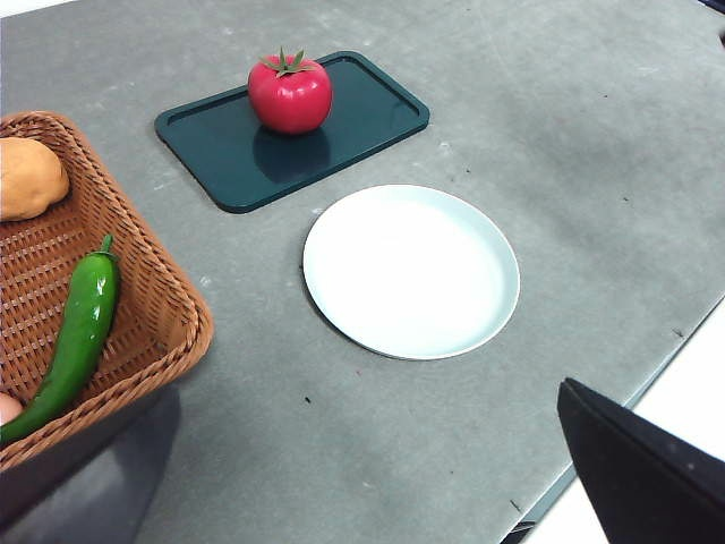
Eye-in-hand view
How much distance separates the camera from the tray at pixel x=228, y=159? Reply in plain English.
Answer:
514 millimeters.
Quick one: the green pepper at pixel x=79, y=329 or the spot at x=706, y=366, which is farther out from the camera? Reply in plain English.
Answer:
Farther: the spot at x=706, y=366
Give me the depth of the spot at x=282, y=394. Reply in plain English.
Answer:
Roughly 379 millimeters.
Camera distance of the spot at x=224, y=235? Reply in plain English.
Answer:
About 463 millimeters.
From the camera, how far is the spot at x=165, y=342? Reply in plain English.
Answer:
The camera is 371 millimeters from the spot at x=165, y=342.
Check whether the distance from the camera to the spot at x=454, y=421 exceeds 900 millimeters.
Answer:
no
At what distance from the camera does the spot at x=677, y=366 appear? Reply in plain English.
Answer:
Maybe 428 millimeters.
